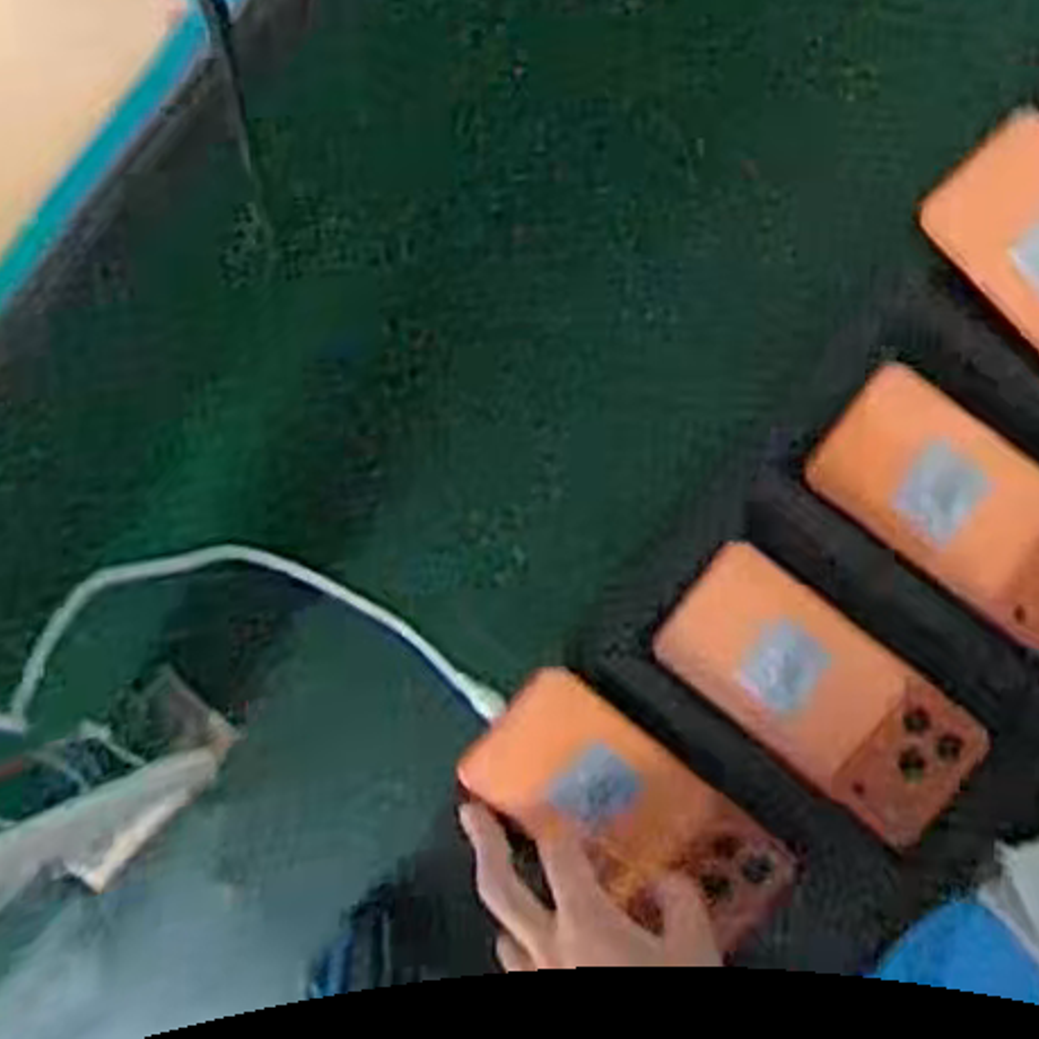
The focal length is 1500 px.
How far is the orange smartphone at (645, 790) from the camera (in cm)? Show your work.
Edges: (498, 715), (755, 925)
Actual size across the view ~ 16.3 cm
Size in pixels = sqrt((755 - 498)**2 + (925 - 715)**2) = 332 px
Distance from the camera = focal length * actual size / size in pixels = 1500 * 16.3 / 332 = 73.6 cm
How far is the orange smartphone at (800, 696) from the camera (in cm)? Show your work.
Edges: (685, 592), (953, 800)
Actual size across the view ~ 17.0 cm
Size in pixels = sqrt((953 - 685)**2 + (800 - 592)**2) = 339 px
Distance from the camera = focal length * actual size / size in pixels = 1500 * 17.0 / 339 = 75.2 cm
